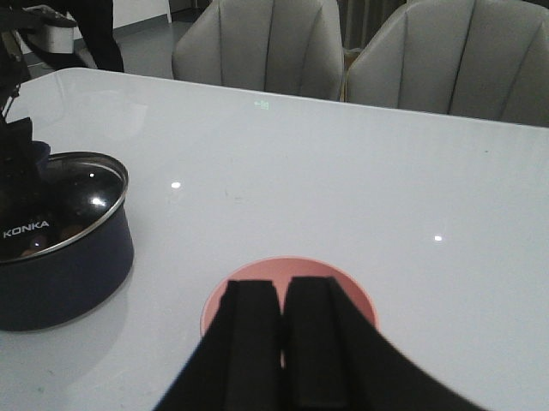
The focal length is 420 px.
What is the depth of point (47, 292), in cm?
36.3
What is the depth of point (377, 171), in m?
0.625
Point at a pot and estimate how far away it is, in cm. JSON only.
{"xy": [67, 247], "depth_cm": 35.1}
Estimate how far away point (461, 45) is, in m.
1.009
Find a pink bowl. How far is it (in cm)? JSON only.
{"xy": [279, 270], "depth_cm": 38.0}
